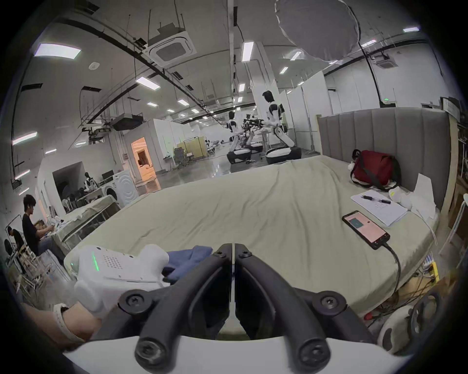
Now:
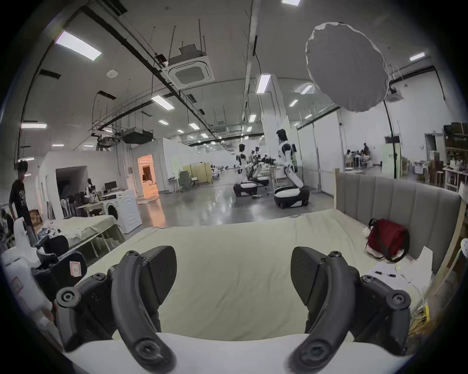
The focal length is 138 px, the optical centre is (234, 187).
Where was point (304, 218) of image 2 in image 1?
[289, 163]
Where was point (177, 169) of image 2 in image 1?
[172, 148]
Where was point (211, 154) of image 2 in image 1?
[205, 130]
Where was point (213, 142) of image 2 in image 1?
[205, 117]
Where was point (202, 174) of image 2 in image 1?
[197, 149]
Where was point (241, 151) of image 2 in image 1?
[231, 119]
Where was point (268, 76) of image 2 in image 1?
[252, 43]
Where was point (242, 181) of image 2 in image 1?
[235, 148]
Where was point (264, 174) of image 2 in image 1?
[258, 141]
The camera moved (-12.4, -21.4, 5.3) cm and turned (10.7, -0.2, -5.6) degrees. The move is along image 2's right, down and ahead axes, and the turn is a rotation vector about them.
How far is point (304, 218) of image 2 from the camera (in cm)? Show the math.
Match in image 1: (289, 163)
Lens distortion: too large to triangulate
Depth ≈ 105.8 cm
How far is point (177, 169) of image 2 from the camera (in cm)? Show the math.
Match in image 1: (172, 148)
Lens distortion: too large to triangulate
Depth ≈ 768.7 cm
